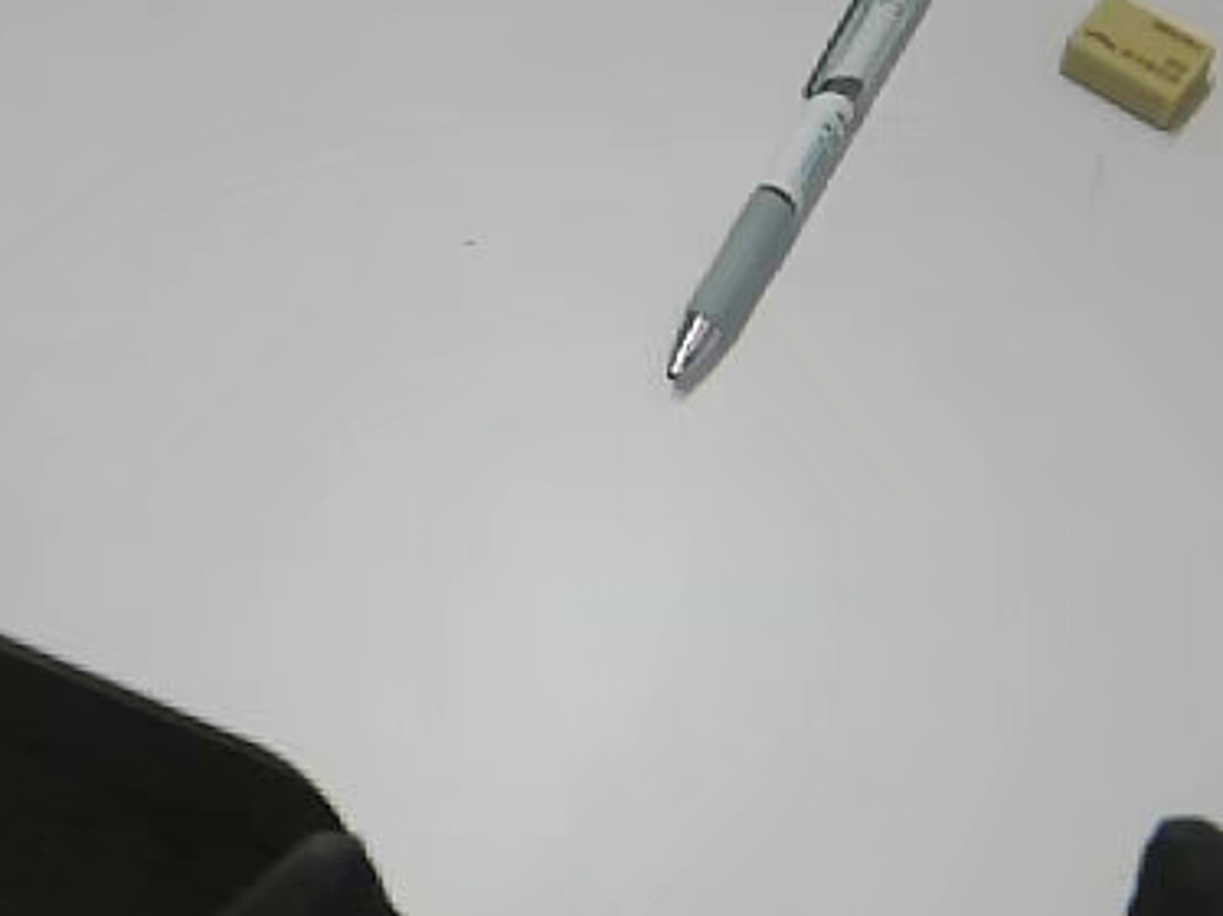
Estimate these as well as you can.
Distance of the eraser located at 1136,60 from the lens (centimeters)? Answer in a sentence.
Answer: The camera sees the eraser located at 1136,60 at a depth of 39.7 cm.
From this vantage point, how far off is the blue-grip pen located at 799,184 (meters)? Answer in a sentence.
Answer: Along the camera's viewing axis, the blue-grip pen located at 799,184 is 0.383 m out.
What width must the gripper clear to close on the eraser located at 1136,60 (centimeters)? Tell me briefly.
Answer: Edge to edge, the eraser located at 1136,60 spans 2.4 cm.
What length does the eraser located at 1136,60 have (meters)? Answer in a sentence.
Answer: In the real world, the longest dimension of the eraser located at 1136,60 is about 0.036 m.
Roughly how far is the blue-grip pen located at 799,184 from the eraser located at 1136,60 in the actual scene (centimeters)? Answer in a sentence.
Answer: The vector from the blue-grip pen located at 799,184 to the eraser located at 1136,60 has a length of 9.1 cm.
